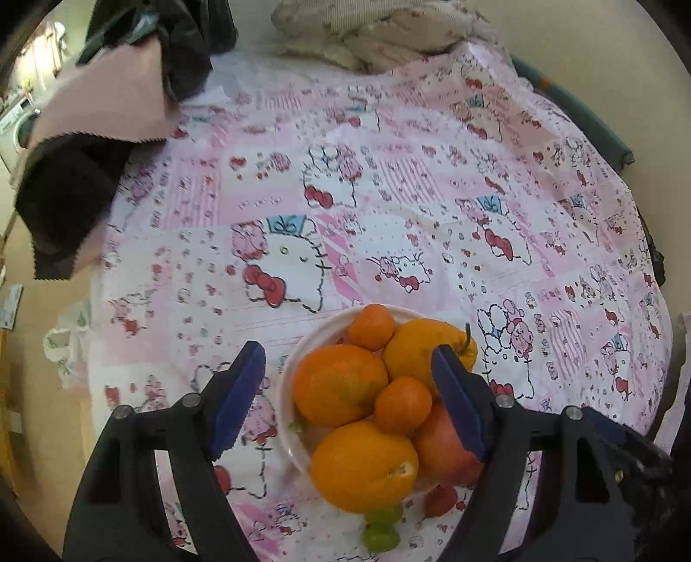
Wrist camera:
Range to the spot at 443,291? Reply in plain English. 31.1cm or so.
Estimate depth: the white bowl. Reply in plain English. I'd estimate 21.6cm.
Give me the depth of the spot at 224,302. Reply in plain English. Approximately 26.4cm.
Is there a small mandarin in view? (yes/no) Yes.
